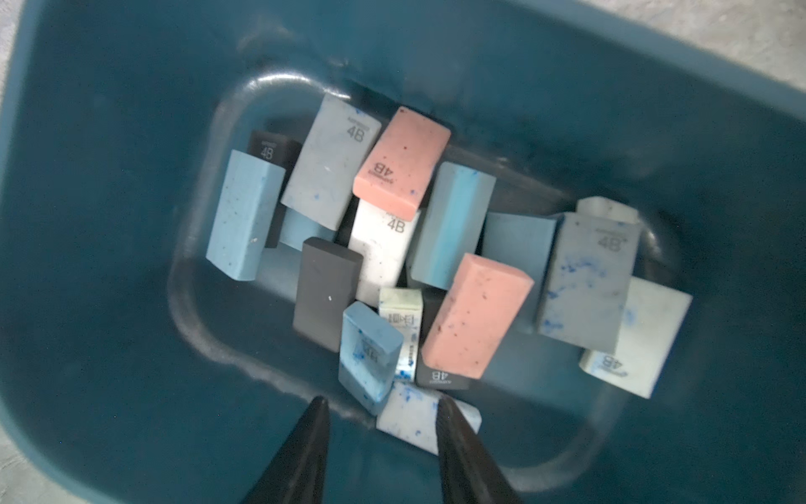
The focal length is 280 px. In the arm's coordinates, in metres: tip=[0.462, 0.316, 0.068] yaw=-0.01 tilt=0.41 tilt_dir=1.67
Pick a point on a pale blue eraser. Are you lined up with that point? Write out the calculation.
Pale blue eraser: at (369, 353)
Where the gripper would land: (388, 385)
Gap right in the picture ≈ -0.007 m
Gap up in the picture ≈ 0.013 m
Picture right, in the arm's axes = (cos(yaw), sin(yaw)) = (cos(-0.01), sin(-0.01)) = (1.000, -0.010)
Picture up, in the arm's axes = (-sin(yaw), cos(yaw)) = (0.010, 1.000)
Move = gap right × picture right + gap up × picture up = -0.007 × (1.000, -0.010) + 0.013 × (0.010, 1.000) = (-0.007, 0.013) m
Goal = tip + move = (0.462, 0.316) + (-0.007, 0.013) = (0.455, 0.329) m
Length of the move = √((-0.007)² + 0.013²) = 0.015 m
Lined up (within 0.02 m)? 0.015 < 0.02, so yes
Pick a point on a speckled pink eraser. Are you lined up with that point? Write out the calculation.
Speckled pink eraser: at (478, 313)
Where the gripper would land: (388, 385)
Gap right in the picture ≈ 0.034 m
Gap up in the picture ≈ 0.029 m
Picture right, in the arm's axes = (cos(yaw), sin(yaw)) = (cos(-0.01), sin(-0.01)) = (1.000, -0.010)
Picture up, in the arm's axes = (-sin(yaw), cos(yaw)) = (0.010, 1.000)
Move = gap right × picture right + gap up × picture up = 0.034 × (1.000, -0.010) + 0.029 × (0.010, 1.000) = (0.034, 0.029) m
Goal = tip + move = (0.462, 0.316) + (0.034, 0.029) = (0.496, 0.345) m
Length of the move = √(0.034² + 0.029²) = 0.045 m
Lined up (within 0.02 m)? 0.045 ≥ 0.02, so no
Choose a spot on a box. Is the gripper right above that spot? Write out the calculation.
Box: at (108, 218)
Where the gripper would land: (388, 385)
Gap right in the picture ≈ -0.104 m
Gap up in the picture ≈ 0.061 m
Picture right, in the arm's axes = (cos(yaw), sin(yaw)) = (cos(-0.01), sin(-0.01)) = (1.000, -0.010)
Picture up, in the arm's axes = (-sin(yaw), cos(yaw)) = (0.010, 1.000)
Move = gap right × picture right + gap up × picture up = -0.104 × (1.000, -0.010) + 0.061 × (0.010, 1.000) = (-0.103, 0.062) m
Goal = tip + move = (0.462, 0.316) + (-0.103, 0.062) = (0.359, 0.378) m
Length of the move = √((-0.103)² + 0.062²) = 0.120 m
Lined up (within 0.02 m)? 0.120 ≥ 0.02, so no
